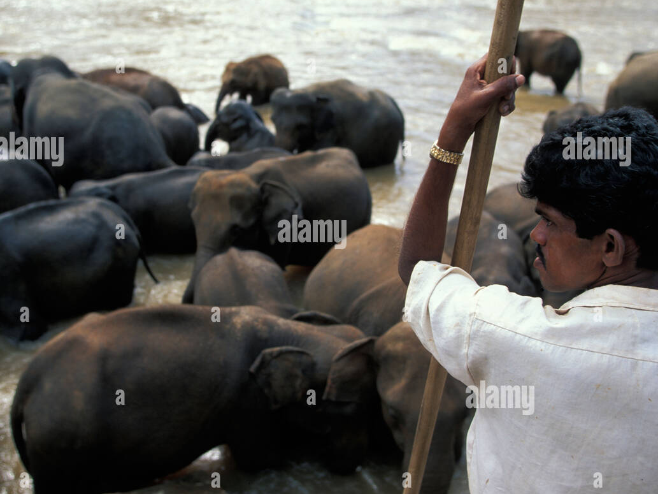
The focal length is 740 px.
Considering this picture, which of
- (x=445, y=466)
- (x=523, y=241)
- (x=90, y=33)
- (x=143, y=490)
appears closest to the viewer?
(x=445, y=466)

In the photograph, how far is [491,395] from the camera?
5.07 ft

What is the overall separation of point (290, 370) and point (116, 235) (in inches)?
86.5

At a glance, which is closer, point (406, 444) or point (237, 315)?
point (406, 444)

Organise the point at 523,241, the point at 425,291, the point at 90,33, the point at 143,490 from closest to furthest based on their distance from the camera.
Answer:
the point at 425,291, the point at 143,490, the point at 523,241, the point at 90,33

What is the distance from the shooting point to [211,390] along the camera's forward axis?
369 centimetres

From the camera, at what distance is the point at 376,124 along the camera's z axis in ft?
28.5

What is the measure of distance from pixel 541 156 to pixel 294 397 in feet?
7.93

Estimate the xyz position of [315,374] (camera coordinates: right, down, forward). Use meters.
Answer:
(-0.07, 0.65, 3.77)

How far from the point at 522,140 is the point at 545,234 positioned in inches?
337

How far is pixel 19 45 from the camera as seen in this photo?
48.9ft

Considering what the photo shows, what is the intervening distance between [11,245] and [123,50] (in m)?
10.4

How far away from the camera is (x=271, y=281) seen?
4926 millimetres

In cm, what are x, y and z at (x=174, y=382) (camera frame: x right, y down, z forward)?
(-77, 67, 363)

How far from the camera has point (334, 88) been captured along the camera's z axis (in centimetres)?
876

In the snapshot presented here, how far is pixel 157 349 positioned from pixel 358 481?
4.06 feet

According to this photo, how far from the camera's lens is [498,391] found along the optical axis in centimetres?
153

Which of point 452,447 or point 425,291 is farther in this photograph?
point 452,447

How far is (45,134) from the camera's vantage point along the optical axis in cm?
702

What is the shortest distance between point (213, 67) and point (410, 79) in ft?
11.6

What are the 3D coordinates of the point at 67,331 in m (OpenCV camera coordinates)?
(-1.32, 0.42, 3.68)

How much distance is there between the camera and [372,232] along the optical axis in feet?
17.3

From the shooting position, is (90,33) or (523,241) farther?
(90,33)
